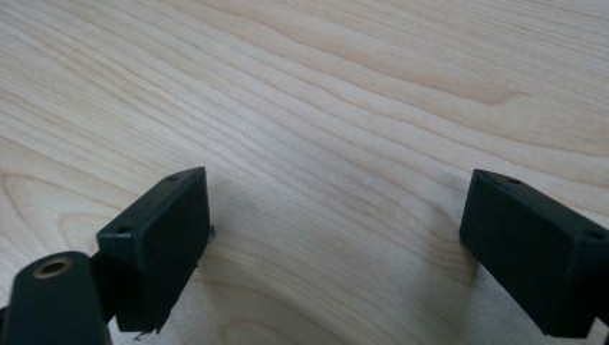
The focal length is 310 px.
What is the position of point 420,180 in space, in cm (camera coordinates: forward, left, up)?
(11.0, -4.1, -0.3)

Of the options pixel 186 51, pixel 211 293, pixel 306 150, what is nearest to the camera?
pixel 211 293

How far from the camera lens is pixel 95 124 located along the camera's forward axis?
0.122 meters

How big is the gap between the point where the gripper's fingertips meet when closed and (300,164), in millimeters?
14

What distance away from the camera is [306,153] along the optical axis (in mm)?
115

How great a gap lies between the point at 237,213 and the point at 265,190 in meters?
0.012

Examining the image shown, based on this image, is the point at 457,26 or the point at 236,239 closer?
the point at 236,239

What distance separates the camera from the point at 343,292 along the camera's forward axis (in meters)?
0.093

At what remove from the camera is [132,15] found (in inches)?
5.99

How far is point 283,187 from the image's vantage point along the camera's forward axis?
10.9cm

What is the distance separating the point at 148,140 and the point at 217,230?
1.85 inches

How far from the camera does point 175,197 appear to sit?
71mm

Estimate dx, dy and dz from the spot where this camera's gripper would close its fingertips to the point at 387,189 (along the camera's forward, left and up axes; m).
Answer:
(-0.004, -0.020, 0.001)

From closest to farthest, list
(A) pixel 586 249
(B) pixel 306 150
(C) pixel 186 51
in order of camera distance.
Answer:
1. (A) pixel 586 249
2. (B) pixel 306 150
3. (C) pixel 186 51

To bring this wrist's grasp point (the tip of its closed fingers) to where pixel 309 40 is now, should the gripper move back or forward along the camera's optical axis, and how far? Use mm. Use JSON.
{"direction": "forward", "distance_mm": 30}

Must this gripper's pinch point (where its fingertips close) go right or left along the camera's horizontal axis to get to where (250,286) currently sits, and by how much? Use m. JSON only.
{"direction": "left", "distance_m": 0.025}

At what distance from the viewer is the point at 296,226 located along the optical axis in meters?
0.102

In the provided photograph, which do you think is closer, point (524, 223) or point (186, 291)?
point (524, 223)

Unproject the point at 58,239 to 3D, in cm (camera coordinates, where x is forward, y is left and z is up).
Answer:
(10.1, 8.0, -2.2)

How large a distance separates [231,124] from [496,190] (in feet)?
0.298

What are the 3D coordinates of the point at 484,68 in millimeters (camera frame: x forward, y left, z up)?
(134, -78, 45)

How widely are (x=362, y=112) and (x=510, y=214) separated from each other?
67 mm

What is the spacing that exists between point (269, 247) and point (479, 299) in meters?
0.064

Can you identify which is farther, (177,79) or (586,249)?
(177,79)

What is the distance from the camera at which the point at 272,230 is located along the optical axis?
0.334ft

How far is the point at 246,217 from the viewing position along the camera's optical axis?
10.4cm

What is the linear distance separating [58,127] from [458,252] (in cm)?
15.4
